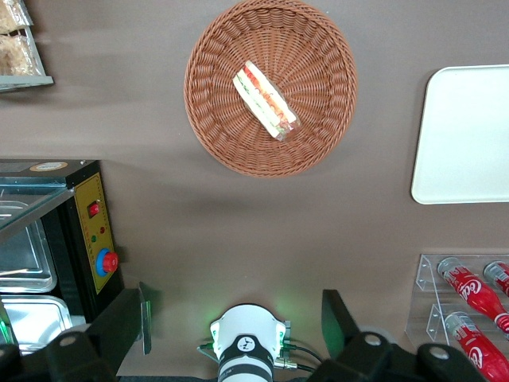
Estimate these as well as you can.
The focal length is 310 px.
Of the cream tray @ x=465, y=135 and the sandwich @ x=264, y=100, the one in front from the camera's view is the sandwich.
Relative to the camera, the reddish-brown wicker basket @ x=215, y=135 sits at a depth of 57.4 cm.
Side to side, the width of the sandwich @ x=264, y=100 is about 5.0 cm.
